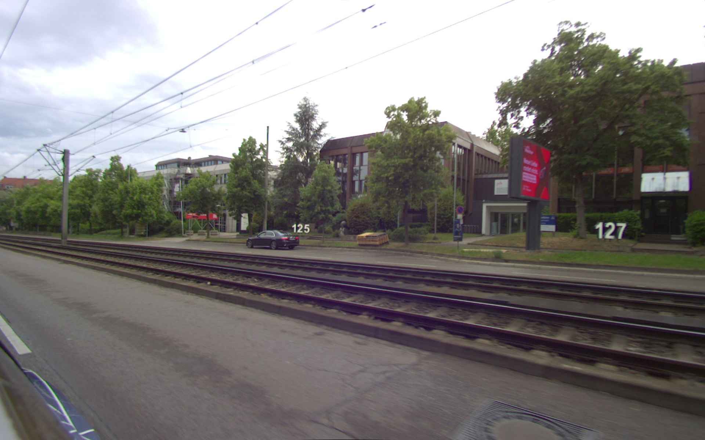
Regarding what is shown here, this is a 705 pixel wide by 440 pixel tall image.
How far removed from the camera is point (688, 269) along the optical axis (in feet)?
42.5

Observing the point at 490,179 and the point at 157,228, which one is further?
the point at 157,228

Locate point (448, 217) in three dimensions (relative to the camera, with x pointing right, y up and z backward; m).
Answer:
(8.79, 0.09, -31.62)

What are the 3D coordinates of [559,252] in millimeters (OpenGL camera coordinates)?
(10477, -1597, -18077)

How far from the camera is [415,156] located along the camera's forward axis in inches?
885

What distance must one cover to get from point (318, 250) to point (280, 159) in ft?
65.1

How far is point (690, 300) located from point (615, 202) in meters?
22.6

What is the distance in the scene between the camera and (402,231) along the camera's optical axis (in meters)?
29.7

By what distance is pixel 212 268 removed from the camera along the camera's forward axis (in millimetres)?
13619

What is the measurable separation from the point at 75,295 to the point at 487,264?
15.4m

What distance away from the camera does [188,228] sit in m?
54.4

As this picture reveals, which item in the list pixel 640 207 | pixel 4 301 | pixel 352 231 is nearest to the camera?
pixel 4 301

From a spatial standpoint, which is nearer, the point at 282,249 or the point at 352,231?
the point at 282,249

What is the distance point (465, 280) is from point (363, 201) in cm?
2495

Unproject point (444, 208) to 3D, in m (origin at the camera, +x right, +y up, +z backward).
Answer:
(8.43, 0.87, -31.81)

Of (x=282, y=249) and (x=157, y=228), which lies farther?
(x=157, y=228)

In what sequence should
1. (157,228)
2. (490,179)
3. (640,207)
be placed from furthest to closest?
1. (157,228)
2. (490,179)
3. (640,207)

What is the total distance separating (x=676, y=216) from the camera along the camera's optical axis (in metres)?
24.3

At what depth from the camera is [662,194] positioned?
2357 centimetres

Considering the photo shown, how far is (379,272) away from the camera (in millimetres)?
12038

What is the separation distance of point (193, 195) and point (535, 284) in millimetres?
36983

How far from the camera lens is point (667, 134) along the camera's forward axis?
57.7 feet

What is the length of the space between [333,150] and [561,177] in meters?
29.0
